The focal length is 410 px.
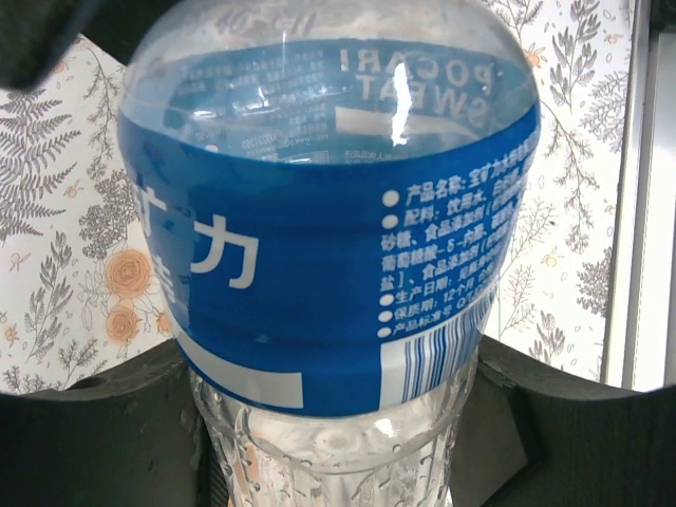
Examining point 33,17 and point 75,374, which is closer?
point 33,17

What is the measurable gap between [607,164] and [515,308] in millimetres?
139

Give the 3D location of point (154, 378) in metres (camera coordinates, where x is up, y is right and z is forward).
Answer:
(-0.022, -0.032, 0.074)

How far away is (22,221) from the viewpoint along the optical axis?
359 millimetres

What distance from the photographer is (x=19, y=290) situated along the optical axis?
34.9cm

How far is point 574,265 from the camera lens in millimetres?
317

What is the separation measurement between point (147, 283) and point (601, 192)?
37.4 centimetres

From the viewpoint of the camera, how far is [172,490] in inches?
2.17

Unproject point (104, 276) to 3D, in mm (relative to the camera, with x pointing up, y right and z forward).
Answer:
(-18, -193, 345)

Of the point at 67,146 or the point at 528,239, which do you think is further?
the point at 67,146

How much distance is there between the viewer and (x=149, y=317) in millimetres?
337

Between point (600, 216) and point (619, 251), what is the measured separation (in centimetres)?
3.1

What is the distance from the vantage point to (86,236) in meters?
0.35

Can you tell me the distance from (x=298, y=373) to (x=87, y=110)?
0.41m

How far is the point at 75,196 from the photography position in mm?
358

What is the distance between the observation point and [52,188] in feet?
1.19

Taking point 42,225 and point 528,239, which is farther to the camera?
point 42,225
